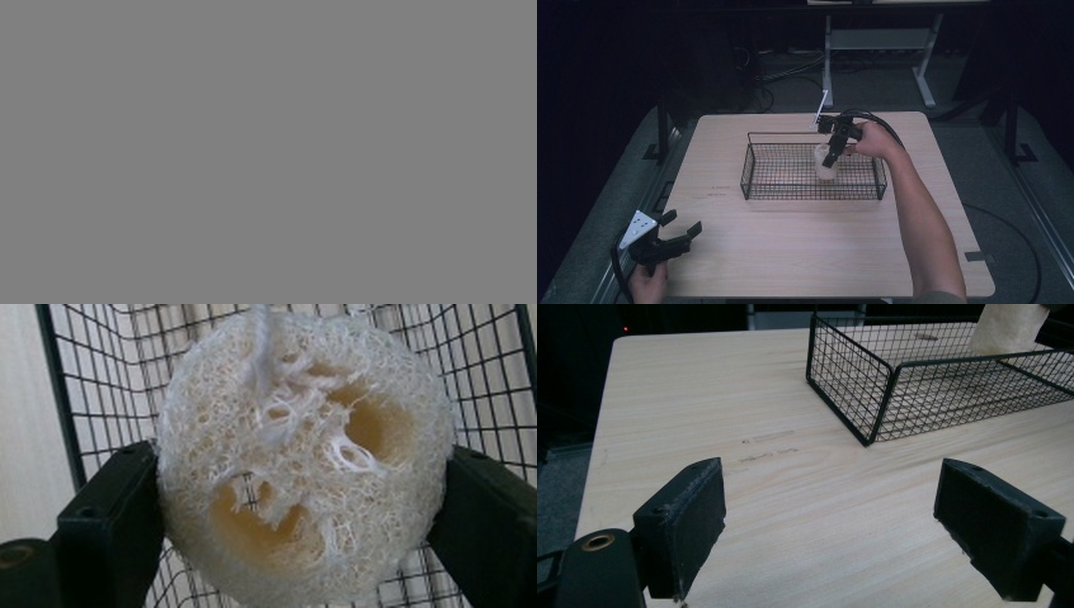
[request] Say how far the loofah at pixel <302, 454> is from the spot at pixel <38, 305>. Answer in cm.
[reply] 10.2
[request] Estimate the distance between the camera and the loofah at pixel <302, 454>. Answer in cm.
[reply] 8.0
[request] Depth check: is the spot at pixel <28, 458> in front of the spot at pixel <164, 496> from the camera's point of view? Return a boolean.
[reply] false
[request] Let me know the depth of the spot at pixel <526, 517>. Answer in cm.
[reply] 6.9
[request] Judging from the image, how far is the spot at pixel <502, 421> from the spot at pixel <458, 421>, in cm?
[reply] 2.1
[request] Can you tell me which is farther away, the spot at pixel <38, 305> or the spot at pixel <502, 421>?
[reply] spot at pixel <502, 421>
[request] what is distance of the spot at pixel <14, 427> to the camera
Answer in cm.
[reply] 21.3
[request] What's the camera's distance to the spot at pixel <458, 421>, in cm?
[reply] 20.9
